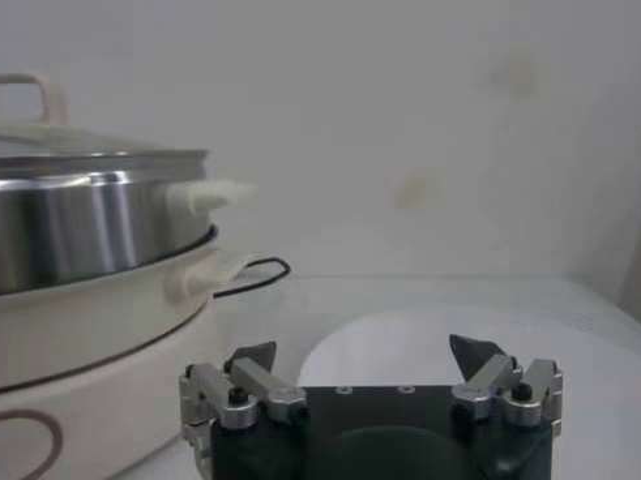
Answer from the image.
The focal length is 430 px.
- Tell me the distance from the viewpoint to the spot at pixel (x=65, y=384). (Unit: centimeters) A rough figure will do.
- 27 centimeters
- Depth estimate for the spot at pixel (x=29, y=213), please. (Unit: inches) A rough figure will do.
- 10 inches
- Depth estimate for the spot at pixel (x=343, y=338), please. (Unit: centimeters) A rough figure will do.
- 46 centimeters
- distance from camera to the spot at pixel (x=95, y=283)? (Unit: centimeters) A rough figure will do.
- 27 centimeters
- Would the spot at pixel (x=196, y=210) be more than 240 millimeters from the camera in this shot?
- yes
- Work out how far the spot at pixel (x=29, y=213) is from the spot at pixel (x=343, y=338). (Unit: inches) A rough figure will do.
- 12 inches
